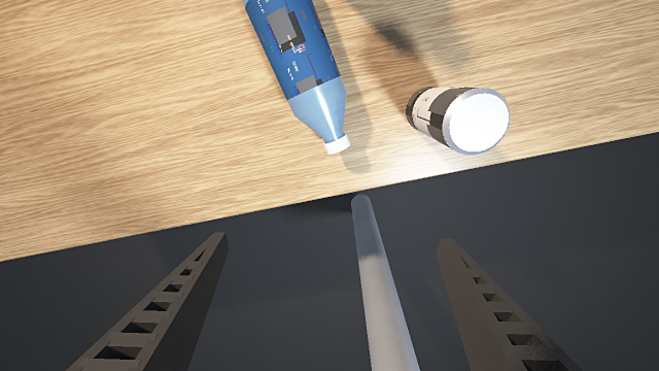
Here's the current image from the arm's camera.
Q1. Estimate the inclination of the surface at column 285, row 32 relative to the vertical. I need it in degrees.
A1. 87

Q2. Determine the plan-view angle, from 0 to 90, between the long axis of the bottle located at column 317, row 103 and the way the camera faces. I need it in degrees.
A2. 27

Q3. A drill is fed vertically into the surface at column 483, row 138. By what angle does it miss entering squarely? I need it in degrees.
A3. 0

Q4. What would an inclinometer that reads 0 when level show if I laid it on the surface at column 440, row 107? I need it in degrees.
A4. 90

